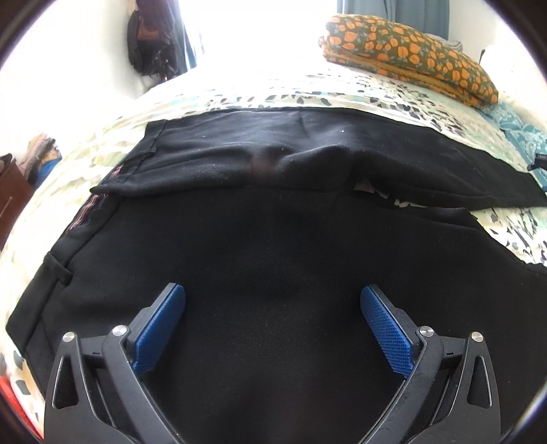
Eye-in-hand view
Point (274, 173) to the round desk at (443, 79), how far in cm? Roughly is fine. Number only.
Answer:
No round desk in view.
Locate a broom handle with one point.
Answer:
No broom handle visible.
Using depth, how far is point (417, 264) from point (175, 393) in cm? Roughly is fine. Number only.
Answer:
14
